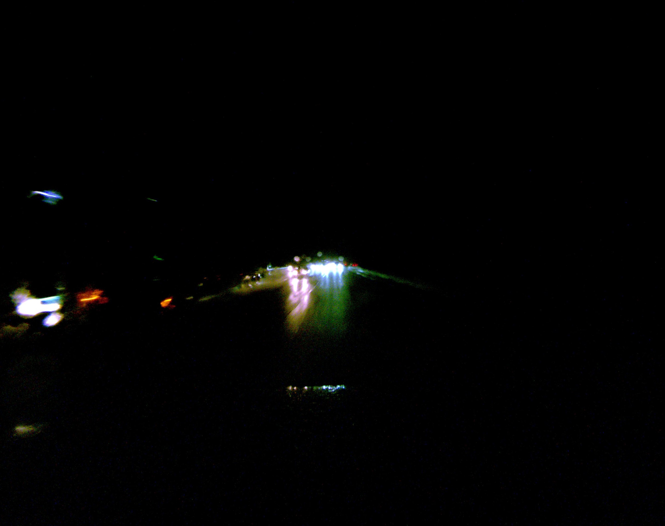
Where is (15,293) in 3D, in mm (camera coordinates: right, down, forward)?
(-7463, 662, 5473)

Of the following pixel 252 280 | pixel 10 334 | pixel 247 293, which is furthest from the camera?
pixel 252 280

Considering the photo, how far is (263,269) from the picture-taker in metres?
19.6

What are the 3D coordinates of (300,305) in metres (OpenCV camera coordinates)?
(-1.36, 1.61, 9.45)

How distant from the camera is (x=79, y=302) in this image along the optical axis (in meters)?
5.59

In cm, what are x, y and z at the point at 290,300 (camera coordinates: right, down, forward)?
(-199, 162, 1083)

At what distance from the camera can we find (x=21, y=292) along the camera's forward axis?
5.36 metres

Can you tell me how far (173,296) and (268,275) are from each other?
12.6 metres

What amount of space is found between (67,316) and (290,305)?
612 centimetres

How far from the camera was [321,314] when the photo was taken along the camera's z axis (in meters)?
7.62

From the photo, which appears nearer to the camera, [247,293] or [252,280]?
[247,293]

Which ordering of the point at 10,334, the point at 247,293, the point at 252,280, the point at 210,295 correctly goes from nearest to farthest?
the point at 10,334, the point at 210,295, the point at 247,293, the point at 252,280

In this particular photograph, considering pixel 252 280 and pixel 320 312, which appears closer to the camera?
pixel 320 312

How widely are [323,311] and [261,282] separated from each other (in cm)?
1226

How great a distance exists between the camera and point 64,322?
5.31 metres

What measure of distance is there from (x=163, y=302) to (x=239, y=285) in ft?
22.2

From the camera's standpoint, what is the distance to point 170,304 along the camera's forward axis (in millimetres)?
8558

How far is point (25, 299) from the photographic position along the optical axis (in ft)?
17.4

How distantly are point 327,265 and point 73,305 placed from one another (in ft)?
203

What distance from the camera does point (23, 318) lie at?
511cm

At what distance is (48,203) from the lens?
17.9 ft

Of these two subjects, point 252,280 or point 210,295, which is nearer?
point 210,295

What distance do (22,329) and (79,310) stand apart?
1.07m
